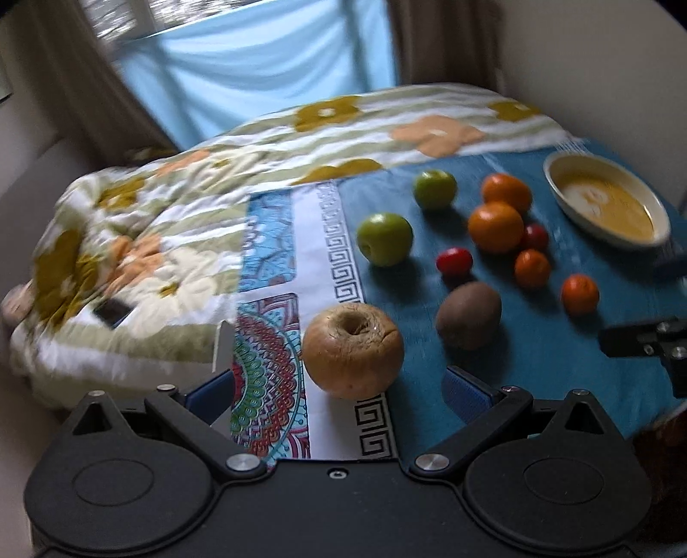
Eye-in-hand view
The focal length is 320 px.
- depth at the wrinkled brown apple near (352, 350) (millimetres): 201
- distance from camera to the surface at (463, 162) (millimetres): 418
- true distance the surface at (171, 143) to the kiwi near (467, 315) (millimetres): 1693
- distance camera to the surface at (238, 33) (millimetres): 1058
- which farther the kiwi near (467, 315) or the light blue sheet near (257, 77): light blue sheet
- camera-to-surface at (211, 179) distance (millimetres): 930
- the surface at (129, 162) depth estimate (millimetres): 1308
- farther target (the surface at (423, 202), the surface at (171, 143)): surface at (171, 143)
